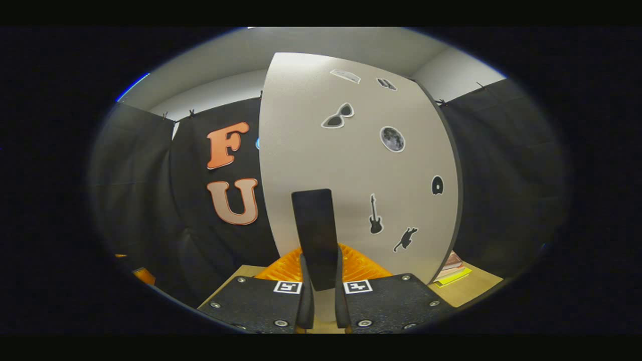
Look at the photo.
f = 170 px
What's the distance from my viewpoint to the spot at [270, 253], in centimetres? Leave out the unit. Answer: 78.7
What's the distance from my viewpoint to the spot at [197, 259], in centimetres? Leave out the unit. Answer: 60.6
What's the distance from my viewpoint to the spot at [202, 146], in centimetres? Leave out the unit. Answer: 75.5
What's the distance from my viewpoint to the spot at [245, 177], in centimetres? Leave out the unit. Answer: 77.7
What's the distance from my viewpoint to the spot at [205, 196], in centimetres? Leave out the unit. Answer: 73.4
